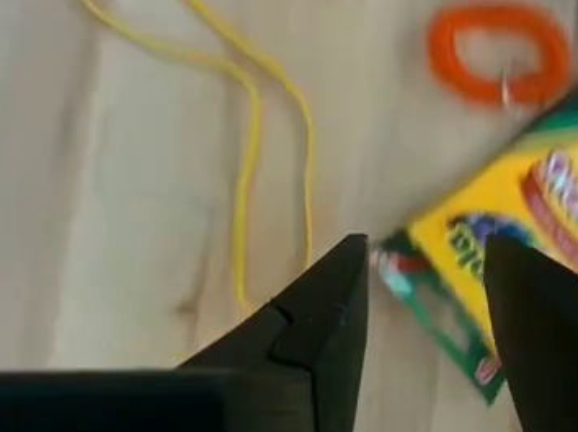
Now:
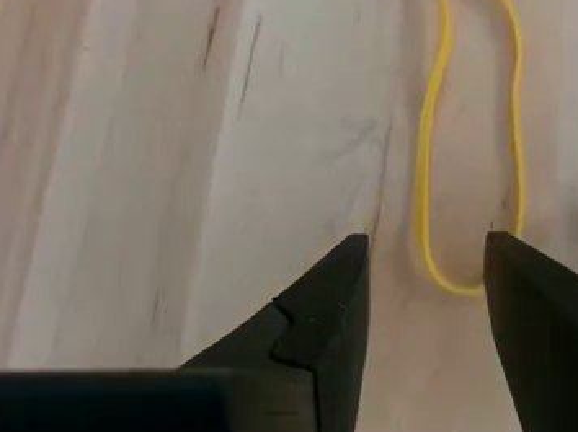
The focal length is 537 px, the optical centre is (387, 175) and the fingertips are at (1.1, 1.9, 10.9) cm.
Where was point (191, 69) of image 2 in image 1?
[51, 153]
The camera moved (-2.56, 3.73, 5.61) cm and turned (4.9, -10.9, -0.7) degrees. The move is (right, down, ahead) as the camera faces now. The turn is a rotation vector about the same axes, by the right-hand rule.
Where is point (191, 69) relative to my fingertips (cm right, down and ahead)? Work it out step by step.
In image 1: (51, 153)
Lens distortion: small
With the camera's turn undone = (51, 153) rotated by (-4.9, 10.9, 0.7) degrees = (179, 196)
Disparity in y = 196 - 69 = 127 px
Pixels from centre = 196 - 175 = 21 px
Depth = (focal length * move down - pixels from centre * move ahead) / disparity = (537 * 3.73 - 21 * 5.61) / 127 = (2003.01 - 117.81) / 127 = 1885.2 / 127 = 14.8 cm
Right of the camera = (x - centre x) * depth / focal length = (191 - 387) * 14.8 / 537 = -5.4 cm
Down from the camera = (y - centre y) * depth / focal length = (69 - 175) * 14.8 / 537 = -2.9 cm
Offset = (right, down, depth) - fingertips = (-5.4, -2.9, 14.8) - (1.1, 1.9, 10.9) = (-6.5, -4.8, 3.9) cm
Would closing now pinch that exact spot? no
